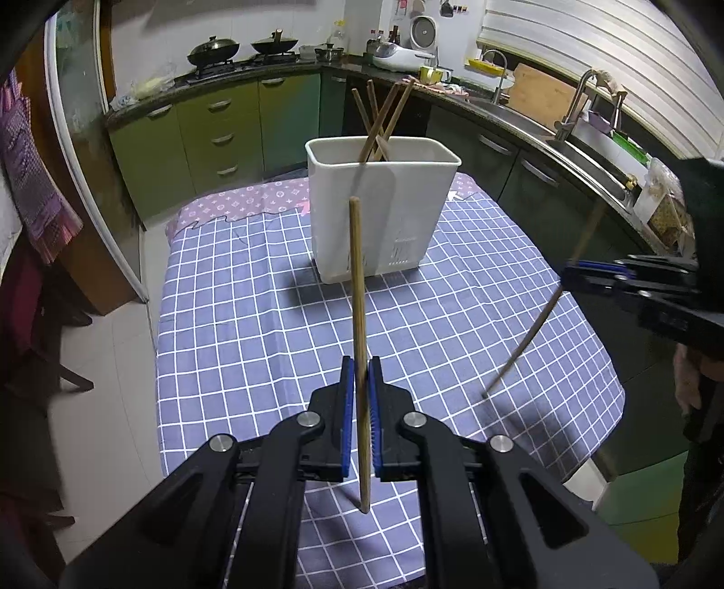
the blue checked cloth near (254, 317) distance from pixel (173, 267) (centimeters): 16.0
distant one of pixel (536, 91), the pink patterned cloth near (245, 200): pixel (536, 91)
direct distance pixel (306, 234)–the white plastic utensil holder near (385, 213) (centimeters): 15.8
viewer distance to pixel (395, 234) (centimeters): 29.7
